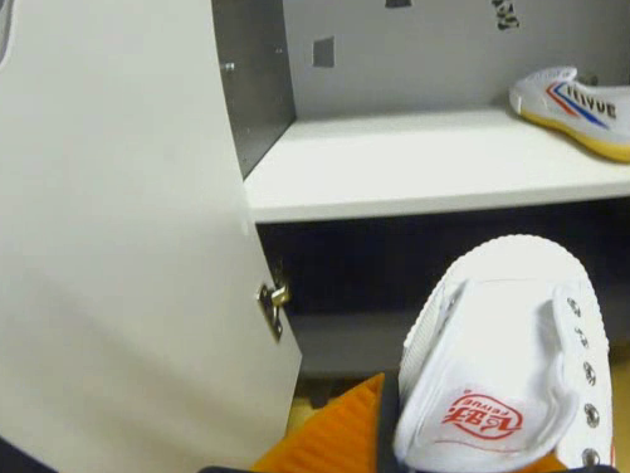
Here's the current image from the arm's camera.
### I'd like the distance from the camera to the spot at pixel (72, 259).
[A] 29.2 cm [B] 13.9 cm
[B]

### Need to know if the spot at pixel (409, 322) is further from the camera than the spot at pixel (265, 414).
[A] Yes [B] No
[A]

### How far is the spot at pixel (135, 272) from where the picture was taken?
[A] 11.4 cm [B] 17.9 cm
[B]

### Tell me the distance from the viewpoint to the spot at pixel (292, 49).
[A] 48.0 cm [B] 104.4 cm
[A]

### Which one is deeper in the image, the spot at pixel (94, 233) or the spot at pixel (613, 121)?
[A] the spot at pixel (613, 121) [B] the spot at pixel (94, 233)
[A]

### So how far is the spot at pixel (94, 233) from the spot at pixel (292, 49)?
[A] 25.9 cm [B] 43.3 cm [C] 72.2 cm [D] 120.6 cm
[B]

